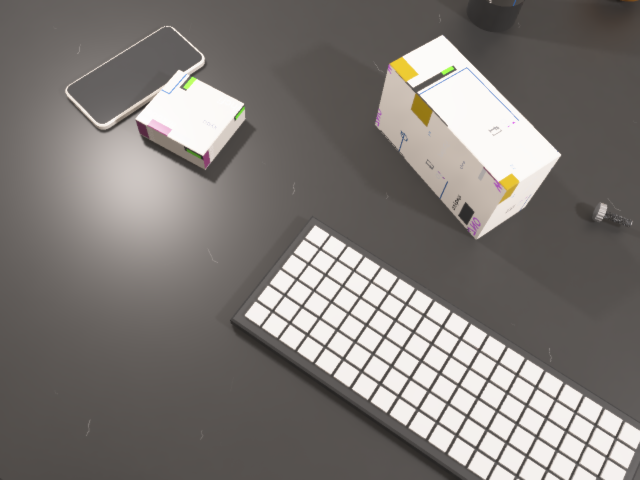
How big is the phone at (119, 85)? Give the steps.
Physical span ≈ 14.0 cm
Opposite edges: (81, 111), (187, 41)
Span in the image = √((187 − 81)² + (111 − 41)²) = 127 px
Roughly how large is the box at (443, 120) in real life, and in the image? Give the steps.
Physical span ≈ 19.0 cm
Opposite edges: (389, 65), (526, 204)
Span in the image = √((526 − 389)² + (204 − 65)²) = 195 px
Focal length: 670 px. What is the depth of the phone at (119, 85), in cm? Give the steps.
Distance from the camera = focal length × physical span / span in the image = 670 × 14.0 / 127 = 73.9 cm
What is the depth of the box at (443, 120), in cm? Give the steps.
Distance from the camera = focal length × physical span / span in the image = 670 × 19.0 / 195 = 65.3 cm
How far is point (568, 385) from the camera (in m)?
0.591
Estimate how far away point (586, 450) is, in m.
0.564
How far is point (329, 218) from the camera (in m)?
0.665
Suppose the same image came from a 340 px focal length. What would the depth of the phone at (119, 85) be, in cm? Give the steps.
Distance from the camera = focal length × physical span / span in the image = 340 × 14.0 / 127 = 37.5 cm
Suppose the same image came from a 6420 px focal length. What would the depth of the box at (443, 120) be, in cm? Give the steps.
Distance from the camera = focal length × physical span / span in the image = 6420 × 19.0 / 195 = 625.5 cm
